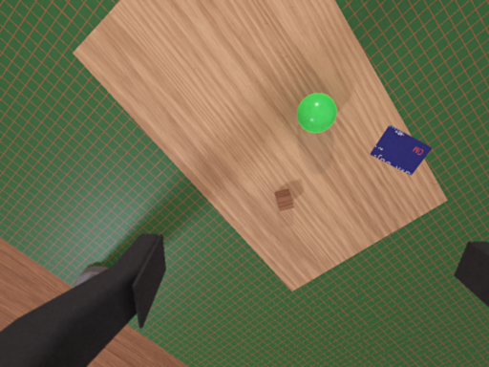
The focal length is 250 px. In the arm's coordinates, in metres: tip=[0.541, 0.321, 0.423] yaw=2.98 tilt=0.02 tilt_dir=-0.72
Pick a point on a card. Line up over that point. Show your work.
Card: pixel (400, 150)
Where the gripper would land: (261, 124)
Offset right in the picture ≈ 0.232 m
Offset up in the picture ≈ -0.034 m
Picture right, in the arm's axes = (cos(yaw), sin(yaw)) = (cos(2.98), sin(2.98)) = (-0.987, 0.161)
Picture up, in the arm's axes = (-sin(yaw), cos(yaw)) = (-0.161, -0.987)
Move = offset right × picture right + offset up × picture up = 0.232 × (-0.987, 0.161) + (-0.034) × (-0.161, -0.987) = (-0.224, 0.071) m
Target = tip + move = (0.541, 0.321) + (-0.224, 0.071) = (0.317, 0.392) m
Distance to move = √((-0.224)² + 0.071²) = 0.235 m
Lined up already (within 0.02 m)? 0.235 ≥ 0.02, so no
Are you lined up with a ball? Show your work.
Ball: pixel (316, 113)
Where the gripper would land: (261, 124)
Offset right in the picture ≈ 0.070 m
Offset up in the picture ≈ 0.026 m
Picture right, in the arm's axes = (cos(yaw), sin(yaw)) = (cos(2.98), sin(2.98)) = (-0.987, 0.161)
Picture up, in the arm's axes = (-sin(yaw), cos(yaw)) = (-0.161, -0.987)
Move = offset right × picture right + offset up × picture up = 0.070 × (-0.987, 0.161) + 0.026 × (-0.161, -0.987) = (-0.073, -0.014) m
Target = tip + move = (0.541, 0.321) + (-0.073, -0.014) = (0.468, 0.307) m
Distance to move = √((-0.073)² + (-0.014)²) = 0.074 m
Lined up (within 0.02 m)? 0.074 ≥ 0.02, so no
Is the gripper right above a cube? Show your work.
Cube: pixel (284, 200)
Where the gripper would land: (261, 124)
Offset right in the picture ≈ 0.043 m
Offset up in the picture ≈ -0.120 m
Picture right, in the arm's axes = (cos(yaw), sin(yaw)) = (cos(2.98), sin(2.98)) = (-0.987, 0.161)
Picture up, in the arm's axes = (-sin(yaw), cos(yaw)) = (-0.161, -0.987)
Move = offset right × picture right + offset up × picture up = 0.043 × (-0.987, 0.161) + (-0.120) × (-0.161, -0.987) = (-0.023, 0.125) m
Target = tip + move = (0.541, 0.321) + (-0.023, 0.125) = (0.518, 0.446) m
Distance to move = √((-0.023)² + 0.125²) = 0.127 m
Lined up (within 0.02 m)? 0.127 ≥ 0.02, so no
